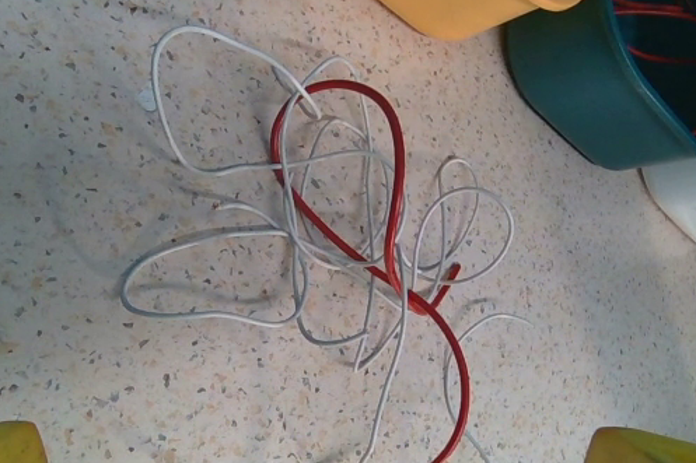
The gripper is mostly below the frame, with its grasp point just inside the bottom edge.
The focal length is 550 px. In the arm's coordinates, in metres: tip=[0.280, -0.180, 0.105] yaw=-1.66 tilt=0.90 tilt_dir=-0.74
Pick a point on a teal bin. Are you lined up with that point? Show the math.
Teal bin: at (628, 112)
Where the gripper would land if lowered straight down: (128, 415)
Offset right in the picture ≈ 0.237 m
Offset up in the picture ≈ 0.149 m
Picture right, in the arm's axes = (cos(yaw), sin(yaw)) = (cos(-1.66), sin(-1.66)) = (-0.089, -0.996)
Picture up, in the arm's axes = (-sin(yaw), cos(yaw)) = (0.996, -0.089)
Move = offset right * picture right + offset up * picture up = 0.237 * (-0.089, -0.996) + 0.149 * (0.996, -0.089) = (0.127, -0.249) m
Goal = tip + move = (0.280, -0.180) + (0.127, -0.249) = (0.407, -0.429) m
Distance to move = sqrt(0.127^2 + (-0.249)^2) = 0.280 m
Lined up (within 0.02 m)? 0.280 >= 0.02, so no
